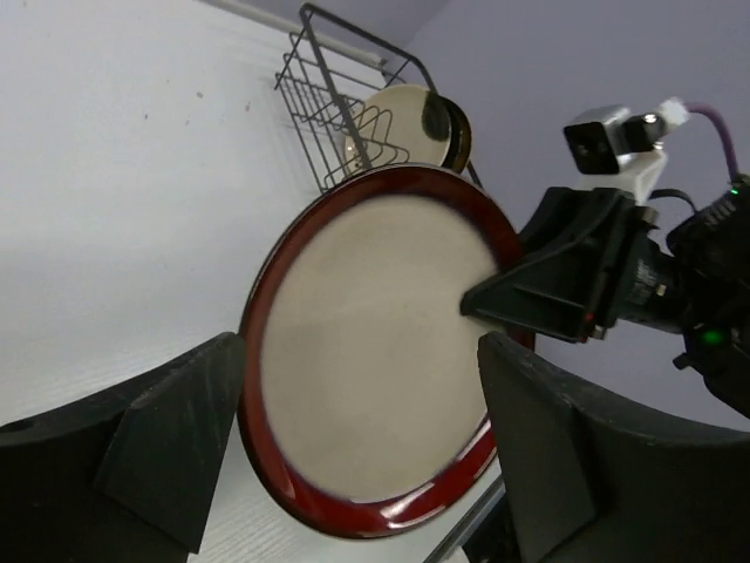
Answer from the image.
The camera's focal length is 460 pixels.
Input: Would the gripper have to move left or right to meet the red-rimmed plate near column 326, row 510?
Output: Relative to the end effector, the red-rimmed plate falls on the left.
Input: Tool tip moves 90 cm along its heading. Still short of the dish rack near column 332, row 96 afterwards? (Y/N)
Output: N.
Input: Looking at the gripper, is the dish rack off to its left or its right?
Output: To grasp the dish rack, the jaws have to slide left.
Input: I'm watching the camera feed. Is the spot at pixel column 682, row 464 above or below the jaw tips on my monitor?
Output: In the 2D image, the spot at pixel column 682, row 464 is below the jaw tips.
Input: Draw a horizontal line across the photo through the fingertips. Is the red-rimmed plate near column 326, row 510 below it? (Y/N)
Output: Y.
